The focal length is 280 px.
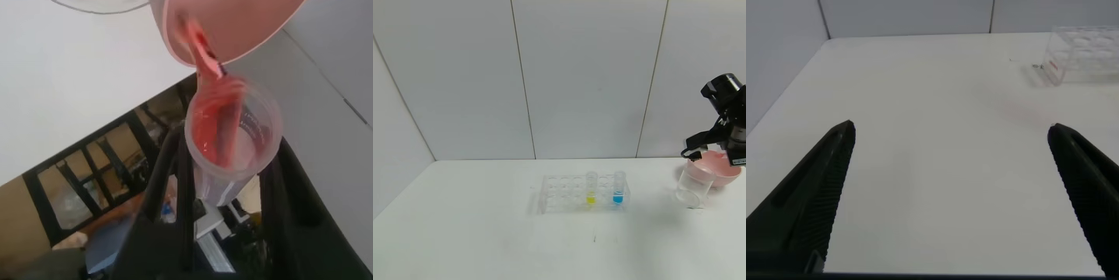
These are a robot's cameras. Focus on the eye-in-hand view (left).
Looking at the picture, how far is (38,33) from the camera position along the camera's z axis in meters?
0.224

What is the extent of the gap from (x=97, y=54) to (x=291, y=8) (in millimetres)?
183

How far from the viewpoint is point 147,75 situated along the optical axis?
0.342m

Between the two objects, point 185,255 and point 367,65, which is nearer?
point 185,255

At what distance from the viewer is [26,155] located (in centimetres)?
34.6

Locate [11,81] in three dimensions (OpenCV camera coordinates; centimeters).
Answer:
(-14.7, -5.0, 24.7)

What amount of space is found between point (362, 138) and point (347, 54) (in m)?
0.124

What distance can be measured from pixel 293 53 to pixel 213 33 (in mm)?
217

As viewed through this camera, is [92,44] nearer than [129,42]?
Yes

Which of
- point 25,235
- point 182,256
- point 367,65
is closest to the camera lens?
point 182,256

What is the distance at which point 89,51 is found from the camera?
0.871 ft

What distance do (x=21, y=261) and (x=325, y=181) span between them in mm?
2973

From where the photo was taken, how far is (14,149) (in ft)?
1.067

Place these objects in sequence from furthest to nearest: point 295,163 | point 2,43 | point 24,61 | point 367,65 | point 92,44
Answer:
point 367,65 → point 92,44 → point 24,61 → point 2,43 → point 295,163

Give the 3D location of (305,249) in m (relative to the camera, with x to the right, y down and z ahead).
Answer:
(0.031, 0.028, 0.071)

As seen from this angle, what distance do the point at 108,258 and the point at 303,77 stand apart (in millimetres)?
726

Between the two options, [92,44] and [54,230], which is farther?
[54,230]

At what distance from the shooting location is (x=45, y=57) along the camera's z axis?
0.246 metres

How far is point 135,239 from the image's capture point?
0.079m

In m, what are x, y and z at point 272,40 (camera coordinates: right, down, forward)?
(0.141, -0.163, 0.462)

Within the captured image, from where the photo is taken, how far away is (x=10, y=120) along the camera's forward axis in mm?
285

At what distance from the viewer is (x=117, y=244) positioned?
2.814 feet

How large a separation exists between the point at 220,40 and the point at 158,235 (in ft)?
0.721
